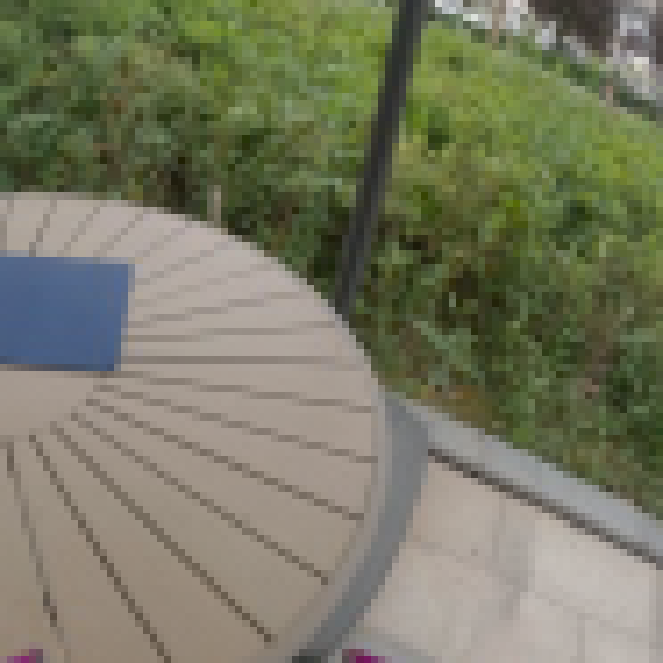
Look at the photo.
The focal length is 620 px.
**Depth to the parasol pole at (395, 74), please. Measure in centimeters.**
That's 100.3 centimeters.

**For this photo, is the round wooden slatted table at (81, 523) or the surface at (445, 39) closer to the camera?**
Looks like the round wooden slatted table at (81, 523).

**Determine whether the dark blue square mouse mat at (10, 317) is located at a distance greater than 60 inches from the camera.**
no

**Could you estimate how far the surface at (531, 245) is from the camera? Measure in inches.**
It's roughly 65.9 inches from the lens.

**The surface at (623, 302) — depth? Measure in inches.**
Somewhere near 64.6 inches.

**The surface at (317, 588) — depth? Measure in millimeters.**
It's about 437 millimeters away.

